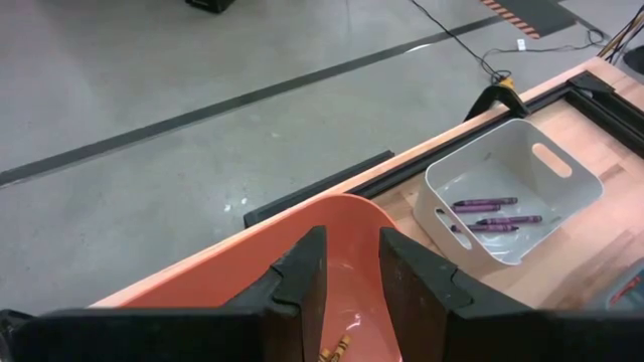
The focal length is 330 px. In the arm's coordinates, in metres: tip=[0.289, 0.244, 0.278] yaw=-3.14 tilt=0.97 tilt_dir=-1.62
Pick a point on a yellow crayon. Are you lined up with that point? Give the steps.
Yellow crayon: pixel (345, 341)
Going straight down, the gripper lands at: (314, 358)
Error right in the picture ≈ 0.032 m
Error up in the picture ≈ 0.016 m
Picture right, in the arm's axes = (cos(yaw), sin(yaw)) = (cos(-3.14), sin(-3.14)) = (-1.000, -0.002)
Picture up, in the arm's axes = (-sin(yaw), cos(yaw)) = (0.002, -1.000)
Move = error right * picture right + error up * picture up = 0.032 * (-1.000, -0.002) + 0.016 * (0.002, -1.000) = (-0.032, -0.016) m
New position = tip + move = (0.289, 0.244) + (-0.032, -0.016) = (0.257, 0.228) m
Length of the move = sqrt((-0.032)^2 + (-0.016)^2) = 0.036 m
Lined up (within 0.02 m)? 0.036 >= 0.02, so no
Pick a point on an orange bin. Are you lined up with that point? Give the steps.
Orange bin: pixel (208, 277)
Going straight down, the gripper lands at: (314, 358)
Error right in the picture ≈ -0.098 m
Error up in the picture ≈ 0.050 m
Picture right, in the arm's axes = (cos(yaw), sin(yaw)) = (cos(-3.14), sin(-3.14)) = (-1.000, -0.002)
Picture up, in the arm's axes = (-sin(yaw), cos(yaw)) = (0.002, -1.000)
Move = error right * picture right + error up * picture up = -0.098 * (-1.000, -0.002) + 0.050 * (0.002, -1.000) = (0.098, -0.050) m
New position = tip + move = (0.289, 0.244) + (0.098, -0.050) = (0.387, 0.194) m
Length of the move = sqrt(0.098^2 + (-0.050)^2) = 0.110 m
Lined up (within 0.02 m)? 0.110 >= 0.02, so no
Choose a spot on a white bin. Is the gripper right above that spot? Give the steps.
White bin: pixel (495, 169)
Going straight down, the gripper lands at: (314, 358)
Error right in the picture ≈ 0.262 m
Error up in the picture ≈ 0.252 m
Picture right, in the arm's axes = (cos(yaw), sin(yaw)) = (cos(-3.14), sin(-3.14)) = (-1.000, -0.002)
Picture up, in the arm's axes = (-sin(yaw), cos(yaw)) = (0.002, -1.000)
Move = error right * picture right + error up * picture up = 0.262 * (-1.000, -0.002) + 0.252 * (0.002, -1.000) = (-0.261, -0.253) m
New position = tip + move = (0.289, 0.244) + (-0.261, -0.253) = (0.028, -0.009) m
Length of the move = sqrt((-0.261)^2 + (-0.253)^2) = 0.363 m
Lined up (within 0.02 m)? 0.363 >= 0.02, so no
